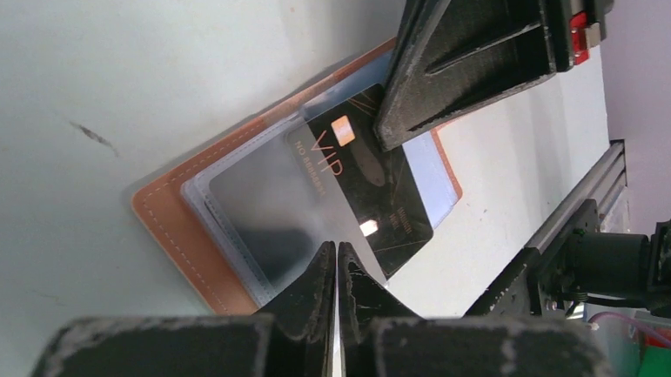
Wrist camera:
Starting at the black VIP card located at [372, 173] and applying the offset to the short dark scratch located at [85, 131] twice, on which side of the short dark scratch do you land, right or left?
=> left
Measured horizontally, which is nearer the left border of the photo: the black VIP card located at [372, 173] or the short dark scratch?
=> the short dark scratch
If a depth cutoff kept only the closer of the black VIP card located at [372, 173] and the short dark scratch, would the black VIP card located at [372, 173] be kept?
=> no
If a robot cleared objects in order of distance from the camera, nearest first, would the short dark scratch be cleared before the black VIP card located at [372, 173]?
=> yes
